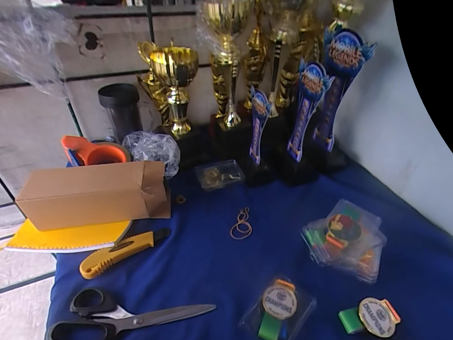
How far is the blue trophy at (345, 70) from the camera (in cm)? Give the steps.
Edge pixels: (358, 34), (313, 138)
True size across the line of sight ≈ 24.6 cm
Size in pixels = √((358 - 313)² + (138 - 34)²) = 113 px
Focal length ≈ 250 px
Depth = focal length × true size / size in pixels = 250 × 24.6 / 113 = 54.4 cm
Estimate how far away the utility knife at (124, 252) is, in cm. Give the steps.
Edge pixels: (80, 273), (166, 227)
True size across the line of sight ≈ 17.3 cm
Size in pixels = √((166 - 80)² + (273 - 227)²) = 98 px
Depth = focal length × true size / size in pixels = 250 × 17.3 / 98 = 44.1 cm
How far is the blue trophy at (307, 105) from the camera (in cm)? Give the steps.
Edge pixels: (314, 62), (298, 162)
True size across the line of sight ≈ 22.1 cm
Size in pixels = √((314 - 298)² + (162 - 62)²) = 101 px
Depth = focal length × true size / size in pixels = 250 × 22.1 / 101 = 54.7 cm
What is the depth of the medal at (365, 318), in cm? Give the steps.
Edge pixels: (338, 313), (401, 320)
True size across the line of sight ≈ 9.2 cm
Size in pixels = √((401 - 338)² + (320 - 313)²) = 63 px
Depth = focal length × true size / size in pixels = 250 × 9.2 / 63 = 36.5 cm
